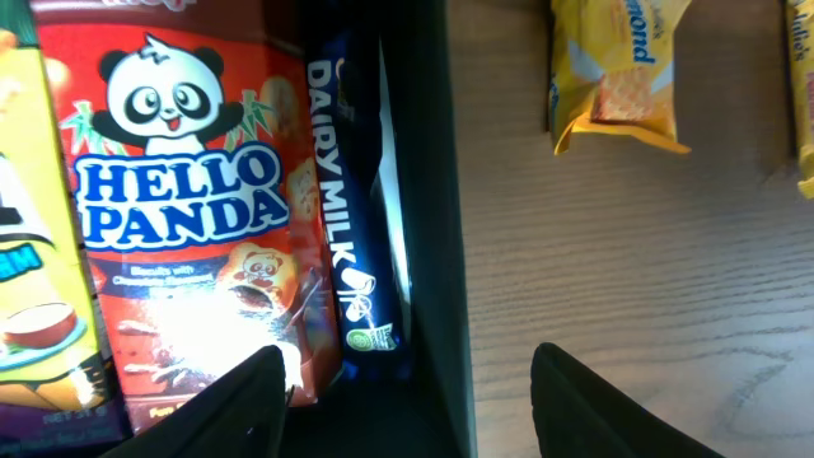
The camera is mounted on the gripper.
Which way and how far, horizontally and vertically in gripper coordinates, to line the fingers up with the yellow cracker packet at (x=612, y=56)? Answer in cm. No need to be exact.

Move 8 centimeters to the right and 7 centimeters up.

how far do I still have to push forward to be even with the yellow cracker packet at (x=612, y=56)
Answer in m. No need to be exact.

It's 0.10 meters.

